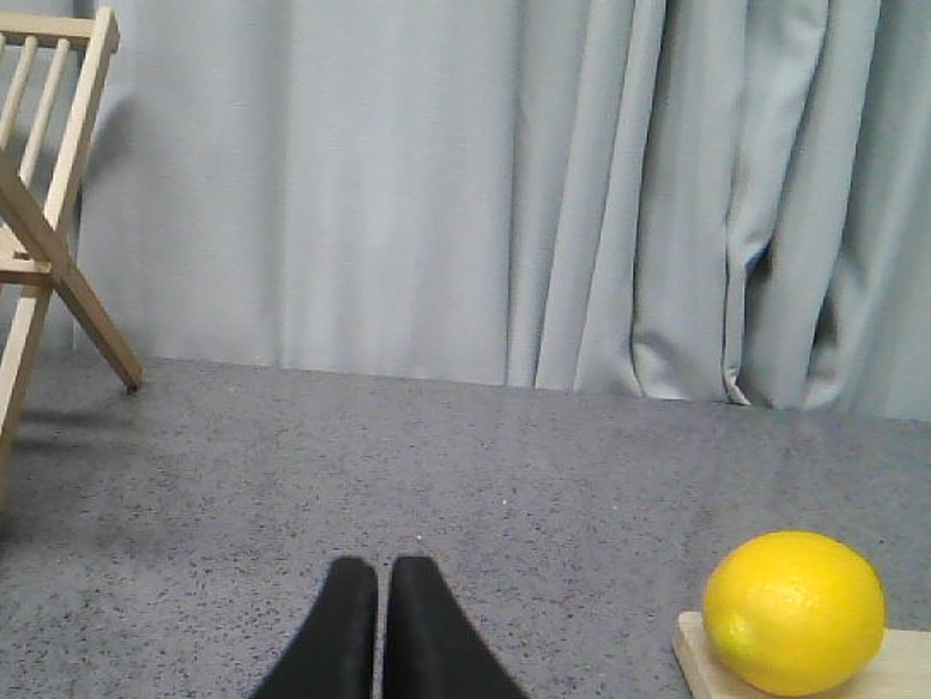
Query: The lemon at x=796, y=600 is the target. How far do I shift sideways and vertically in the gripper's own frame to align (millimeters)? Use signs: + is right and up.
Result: (+170, -134)
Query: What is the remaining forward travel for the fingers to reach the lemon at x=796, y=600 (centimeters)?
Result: 19.2
